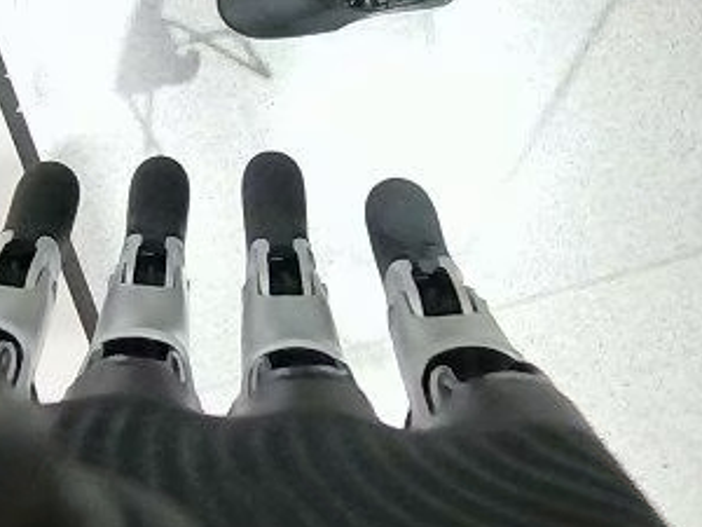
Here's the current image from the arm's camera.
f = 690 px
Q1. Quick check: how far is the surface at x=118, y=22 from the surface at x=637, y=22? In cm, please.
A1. ~37.9 cm

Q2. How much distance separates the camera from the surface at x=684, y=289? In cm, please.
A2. ~59.4 cm

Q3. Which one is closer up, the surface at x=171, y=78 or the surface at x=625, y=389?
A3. the surface at x=171, y=78

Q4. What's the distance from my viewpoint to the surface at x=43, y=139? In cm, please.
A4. ~51.8 cm

